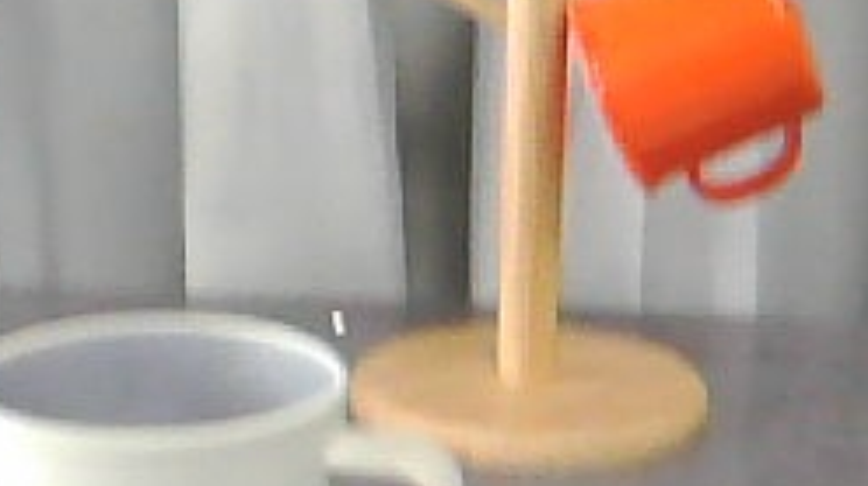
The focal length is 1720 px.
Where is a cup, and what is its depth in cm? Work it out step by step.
Position in the image: (694, 43)
Edge pixels: (605, 118), (807, 39)
Apparent size = √((807 - 605)² + (118 - 39)²) = 217 px
True size ≈ 7.0 cm
Depth = focal length · true size / apparent size = 1720 · 7.0 / 217 = 55.5 cm
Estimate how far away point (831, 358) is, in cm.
69.4
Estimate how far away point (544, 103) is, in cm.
60.7
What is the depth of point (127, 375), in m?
0.40
